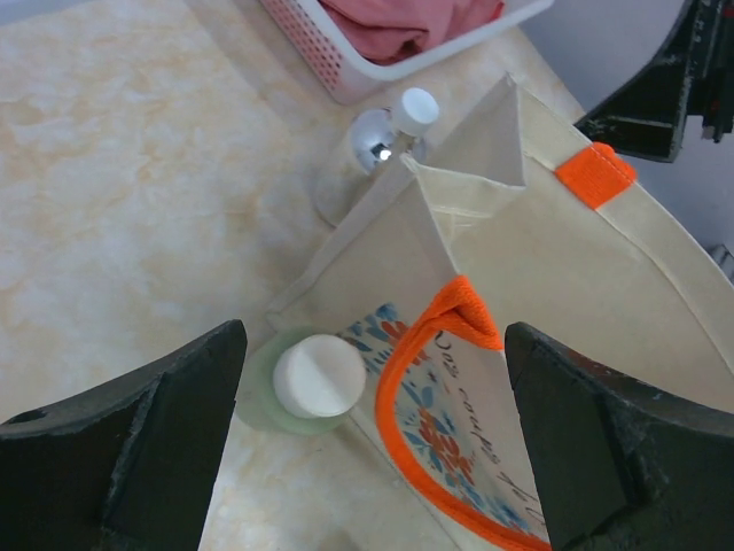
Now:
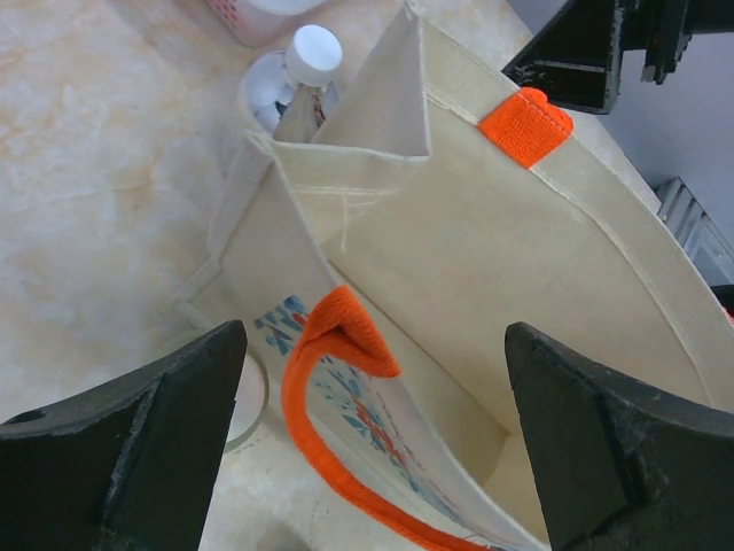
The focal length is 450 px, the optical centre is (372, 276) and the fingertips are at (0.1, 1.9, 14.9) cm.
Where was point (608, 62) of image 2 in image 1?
[675, 119]
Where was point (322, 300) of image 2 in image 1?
[447, 285]
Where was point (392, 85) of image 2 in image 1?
[487, 134]
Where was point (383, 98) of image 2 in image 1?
[481, 144]
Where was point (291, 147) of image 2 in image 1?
[429, 169]
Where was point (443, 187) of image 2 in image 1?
[517, 224]
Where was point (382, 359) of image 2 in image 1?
[492, 335]
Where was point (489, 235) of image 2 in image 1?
[553, 269]
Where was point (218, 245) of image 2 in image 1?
[329, 255]
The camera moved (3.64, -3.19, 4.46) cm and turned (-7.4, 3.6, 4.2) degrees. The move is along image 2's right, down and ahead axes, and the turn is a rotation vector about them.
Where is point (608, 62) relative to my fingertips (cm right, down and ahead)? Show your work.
In image 1: (675, 119)
Lens distortion: too large to triangulate
Depth by eye: about 24.1 cm
Right of the camera: about 12.8 cm
Down from the camera: about -11.6 cm
Offset = (right, down, depth) - fingertips = (12.8, -11.6, 24.1) - (0.1, 1.9, 14.9) = (12.7, -13.5, 9.2) cm
Between the fingers? no
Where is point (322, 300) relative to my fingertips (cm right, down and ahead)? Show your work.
In image 1: (447, 285)
Lens distortion: small
With the camera's turn undone = (447, 285) rotated by (7.4, -3.6, -4.2) degrees = (417, 222)
Disparity in x = 417 - 322 = 95 px
Pixels from centre = 417 - 372 = 45 px
Depth = (focal length * move right - pixels from centre * move ahead) / disparity = (450 * 3.64 - 45 * 4.46) / 95 = (1638 - 200.7) / 95 = 1437.3 / 95 = 15.1 cm
Right of the camera = (x - centre x) * depth / focal length = (322 - 372) * 15.1 / 450 = -1.7 cm
Down from the camera = (y - centre y) * depth / focal length = (300 - 276) * 15.1 / 450 = 0.8 cm
Offset = (right, down, depth) - fingertips = (-1.7, 0.8, 15.1) - (0.1, 1.9, 14.9) = (-1.8, -1.1, 0.2) cm
Between the fingers? maybe
